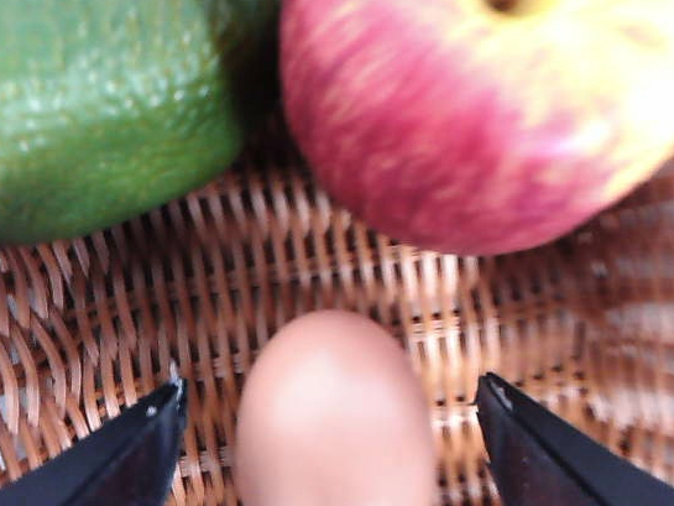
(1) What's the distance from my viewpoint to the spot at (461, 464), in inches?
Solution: 5.8 inches, roughly.
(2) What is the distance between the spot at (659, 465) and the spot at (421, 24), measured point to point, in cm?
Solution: That's roughly 11.3 centimeters.
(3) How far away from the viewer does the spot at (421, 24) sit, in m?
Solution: Estimated at 0.071 meters.
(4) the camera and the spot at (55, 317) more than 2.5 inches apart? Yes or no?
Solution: yes
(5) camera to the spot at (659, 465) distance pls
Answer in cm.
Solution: It's roughly 12.7 centimeters from the lens.
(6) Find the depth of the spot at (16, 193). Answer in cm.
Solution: I'd estimate 9.9 centimeters.
